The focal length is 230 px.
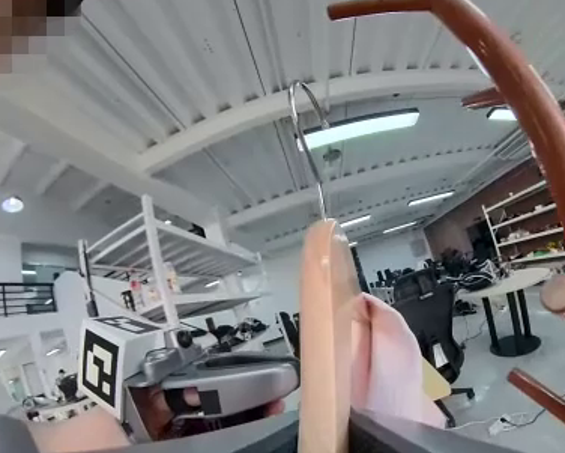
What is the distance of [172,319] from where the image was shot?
3.593ft

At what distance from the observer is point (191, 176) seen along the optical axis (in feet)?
9.012

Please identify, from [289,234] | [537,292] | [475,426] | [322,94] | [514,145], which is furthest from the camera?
[289,234]

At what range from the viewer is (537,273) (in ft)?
4.450

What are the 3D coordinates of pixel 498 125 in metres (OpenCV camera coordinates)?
(3.341, -1.963, 2.796)

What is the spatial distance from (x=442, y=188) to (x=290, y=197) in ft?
12.027

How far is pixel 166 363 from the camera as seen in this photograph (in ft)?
0.498

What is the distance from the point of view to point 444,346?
1.130 metres

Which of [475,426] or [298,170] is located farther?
[298,170]

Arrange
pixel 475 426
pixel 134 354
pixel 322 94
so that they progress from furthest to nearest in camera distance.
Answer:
pixel 322 94 > pixel 475 426 > pixel 134 354

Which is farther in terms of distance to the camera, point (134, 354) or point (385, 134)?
point (385, 134)

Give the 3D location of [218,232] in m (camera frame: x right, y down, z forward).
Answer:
(-0.919, 0.068, 3.389)

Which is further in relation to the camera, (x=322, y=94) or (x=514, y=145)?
(x=514, y=145)

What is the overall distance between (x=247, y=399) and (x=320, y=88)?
7.513 ft

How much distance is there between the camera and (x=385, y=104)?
2.368 m

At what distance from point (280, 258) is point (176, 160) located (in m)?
3.979

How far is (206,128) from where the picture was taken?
2.047 meters

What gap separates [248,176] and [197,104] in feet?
4.319

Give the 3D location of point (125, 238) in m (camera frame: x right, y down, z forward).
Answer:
(-0.951, 0.025, 1.328)

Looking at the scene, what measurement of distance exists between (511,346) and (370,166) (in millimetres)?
3320

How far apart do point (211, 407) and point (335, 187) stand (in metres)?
3.958

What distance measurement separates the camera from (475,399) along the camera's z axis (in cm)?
103.3

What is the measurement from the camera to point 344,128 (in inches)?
81.63
